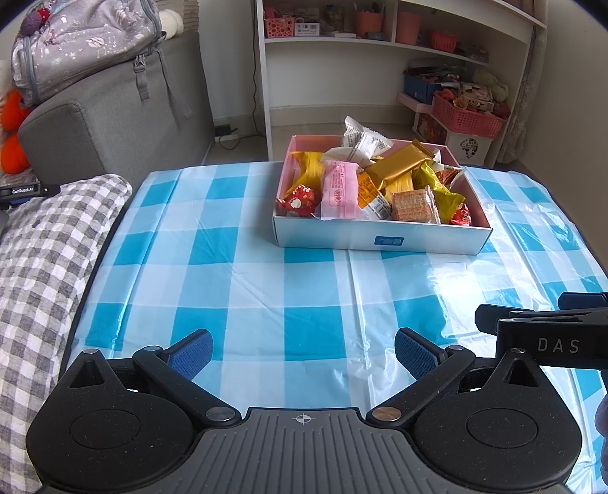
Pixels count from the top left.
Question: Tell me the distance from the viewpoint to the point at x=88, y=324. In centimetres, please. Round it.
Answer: 25cm

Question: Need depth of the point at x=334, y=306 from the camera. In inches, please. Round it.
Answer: 11in

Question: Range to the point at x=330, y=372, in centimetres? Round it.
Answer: 23cm

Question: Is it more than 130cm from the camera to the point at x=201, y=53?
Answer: Nope

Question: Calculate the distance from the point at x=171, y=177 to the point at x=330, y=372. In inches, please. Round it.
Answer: 15in

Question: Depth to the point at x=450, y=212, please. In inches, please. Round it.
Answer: 12in

